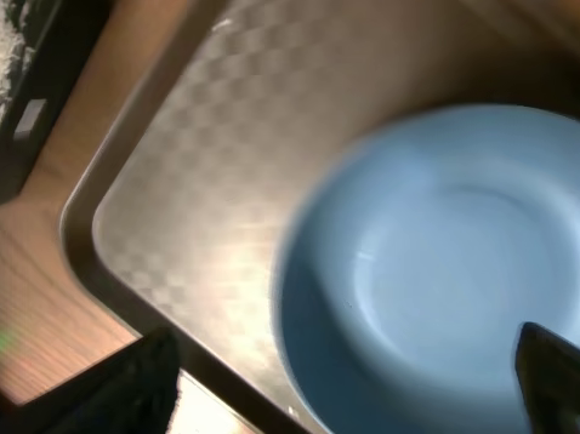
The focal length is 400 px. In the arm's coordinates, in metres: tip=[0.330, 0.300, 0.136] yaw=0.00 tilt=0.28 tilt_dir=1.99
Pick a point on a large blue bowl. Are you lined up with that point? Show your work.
Large blue bowl: pixel (494, 221)
Spot straight below the gripper: (367, 232)
Offset right in the image ≈ 0.072 m
Offset up in the image ≈ 0.008 m
Image right, in the arm's axes = (cos(yaw), sin(yaw)) = (cos(0.00), sin(0.00)) = (1.000, 0.000)
Image up, in the arm's axes = (-sin(yaw), cos(yaw)) = (0.000, 1.000)
Move = offset right · image right + offset up · image up = 0.072 · (1.000, 0.000) + 0.008 · (0.000, 1.000) = (0.072, 0.008) m
New position = tip + move = (0.330, 0.300) + (0.072, 0.008) = (0.402, 0.308) m
Distance to move = √(0.072² + 0.008²) = 0.072 m
Lined up (within 0.02 m)? 0.072 ≥ 0.02, so no
